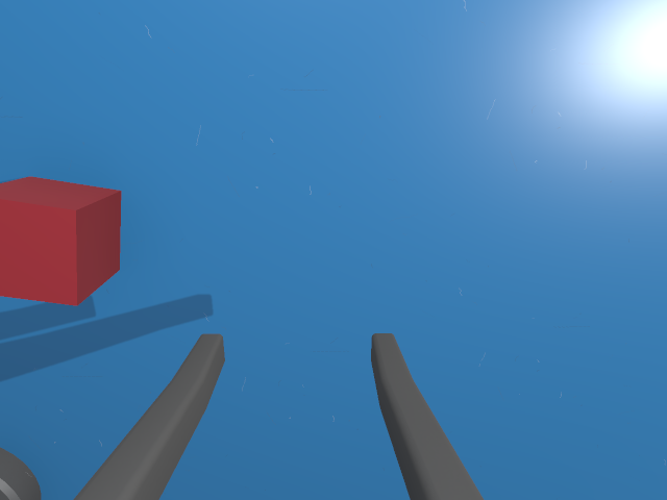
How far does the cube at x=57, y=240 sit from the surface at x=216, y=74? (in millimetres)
Approximately 111 mm.
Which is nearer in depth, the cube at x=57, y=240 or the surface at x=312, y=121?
The cube at x=57, y=240 is closest.
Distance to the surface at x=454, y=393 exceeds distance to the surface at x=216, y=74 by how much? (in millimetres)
My estimate is 72 mm.
